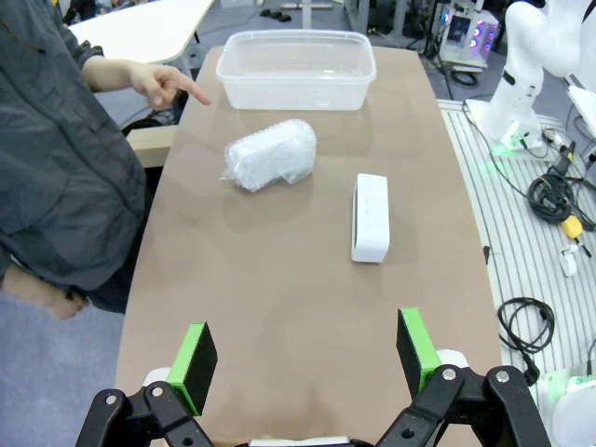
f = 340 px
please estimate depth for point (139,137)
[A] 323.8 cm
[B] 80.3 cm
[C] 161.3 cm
[C] 161.3 cm
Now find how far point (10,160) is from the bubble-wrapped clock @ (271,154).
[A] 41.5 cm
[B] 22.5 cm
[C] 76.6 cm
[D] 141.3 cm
[A] 41.5 cm
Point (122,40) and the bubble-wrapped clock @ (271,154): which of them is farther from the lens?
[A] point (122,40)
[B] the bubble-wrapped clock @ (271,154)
[A] point (122,40)
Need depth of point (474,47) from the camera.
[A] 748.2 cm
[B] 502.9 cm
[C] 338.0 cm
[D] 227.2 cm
[D] 227.2 cm
